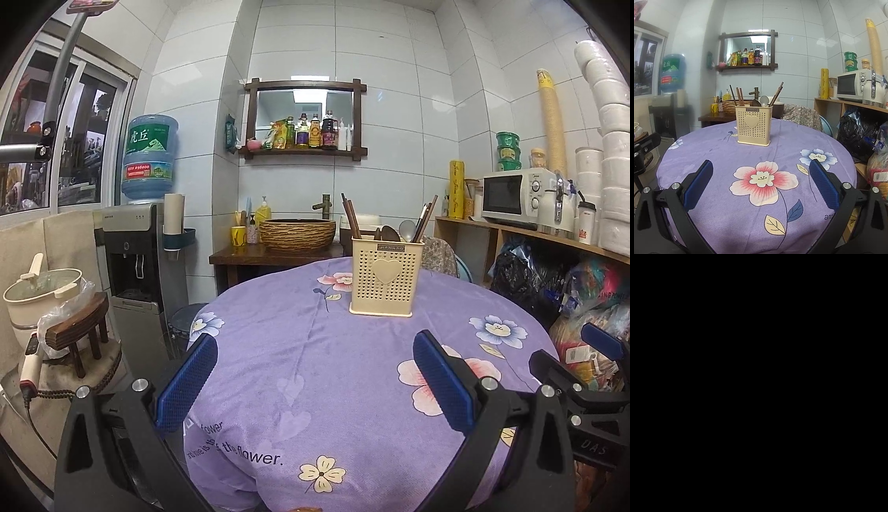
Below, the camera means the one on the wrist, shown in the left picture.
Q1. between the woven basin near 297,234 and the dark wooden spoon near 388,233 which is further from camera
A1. woven basin

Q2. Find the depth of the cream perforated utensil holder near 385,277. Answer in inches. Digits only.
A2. 17.8

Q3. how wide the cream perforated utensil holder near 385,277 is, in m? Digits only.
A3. 0.128

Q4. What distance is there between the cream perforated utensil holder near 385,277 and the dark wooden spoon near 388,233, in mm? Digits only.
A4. 92

